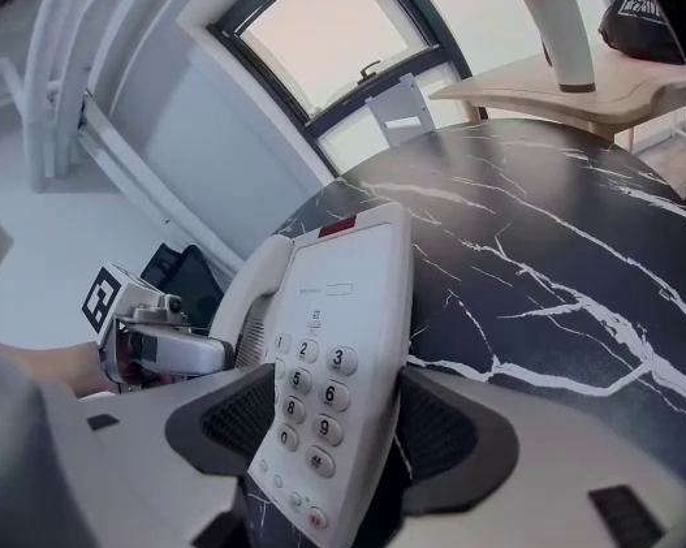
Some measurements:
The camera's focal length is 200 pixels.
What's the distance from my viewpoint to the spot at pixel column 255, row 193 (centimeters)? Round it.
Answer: Close to 94 cm.
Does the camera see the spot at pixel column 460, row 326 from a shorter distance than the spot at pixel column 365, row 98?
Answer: yes
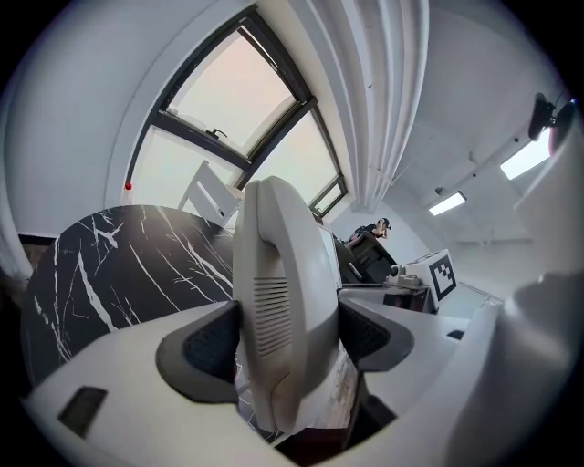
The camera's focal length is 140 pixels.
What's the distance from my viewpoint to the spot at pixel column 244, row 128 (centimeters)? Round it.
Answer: Close to 97 cm.
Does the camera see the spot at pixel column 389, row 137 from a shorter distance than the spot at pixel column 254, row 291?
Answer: no
